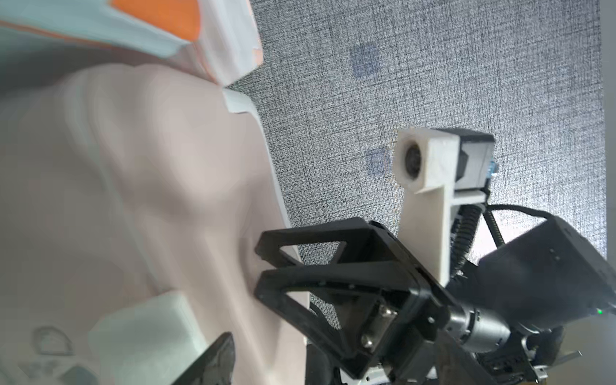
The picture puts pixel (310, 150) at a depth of 64.1 centimetres.
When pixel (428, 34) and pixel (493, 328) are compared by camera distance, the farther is pixel (428, 34).
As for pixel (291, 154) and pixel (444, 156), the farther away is pixel (291, 154).
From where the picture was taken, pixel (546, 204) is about 60.1 centimetres away.
